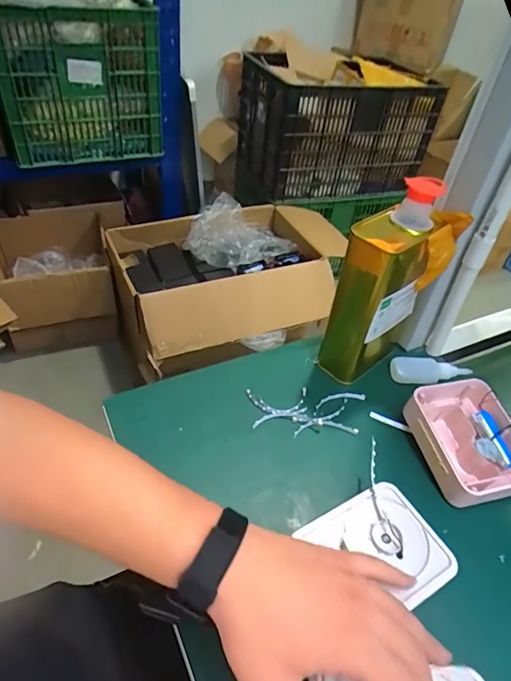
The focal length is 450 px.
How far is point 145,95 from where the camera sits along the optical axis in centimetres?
128.3

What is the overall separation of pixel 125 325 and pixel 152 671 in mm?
1239

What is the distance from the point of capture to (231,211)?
153.3 centimetres

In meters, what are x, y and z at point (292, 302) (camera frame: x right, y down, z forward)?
(0.115, -0.119, 1.409)

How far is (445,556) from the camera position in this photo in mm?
393

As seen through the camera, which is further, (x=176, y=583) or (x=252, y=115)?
(x=252, y=115)

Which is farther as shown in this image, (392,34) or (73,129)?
(392,34)

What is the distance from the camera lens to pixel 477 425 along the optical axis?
20.08 inches

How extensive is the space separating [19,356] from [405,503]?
151.6 centimetres

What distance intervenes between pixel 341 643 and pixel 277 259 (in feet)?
4.170

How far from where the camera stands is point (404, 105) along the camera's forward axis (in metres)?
1.526

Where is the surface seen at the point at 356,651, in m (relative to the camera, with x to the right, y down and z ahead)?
(0.063, 0.194, 0.280)

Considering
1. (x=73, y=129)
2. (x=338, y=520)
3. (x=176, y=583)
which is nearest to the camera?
(x=176, y=583)

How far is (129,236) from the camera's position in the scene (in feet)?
4.958

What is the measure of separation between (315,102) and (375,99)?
8.88 inches

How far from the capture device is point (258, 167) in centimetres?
169.5

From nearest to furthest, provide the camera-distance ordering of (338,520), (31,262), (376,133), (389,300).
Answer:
(338,520), (389,300), (31,262), (376,133)

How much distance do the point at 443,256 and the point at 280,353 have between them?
22.7 centimetres

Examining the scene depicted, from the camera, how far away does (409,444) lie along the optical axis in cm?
52.2

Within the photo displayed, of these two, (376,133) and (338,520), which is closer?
(338,520)

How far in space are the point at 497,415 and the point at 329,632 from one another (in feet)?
1.090

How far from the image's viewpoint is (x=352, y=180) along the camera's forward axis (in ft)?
5.494

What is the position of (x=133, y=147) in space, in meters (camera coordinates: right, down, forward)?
(-0.381, -0.605, 1.407)
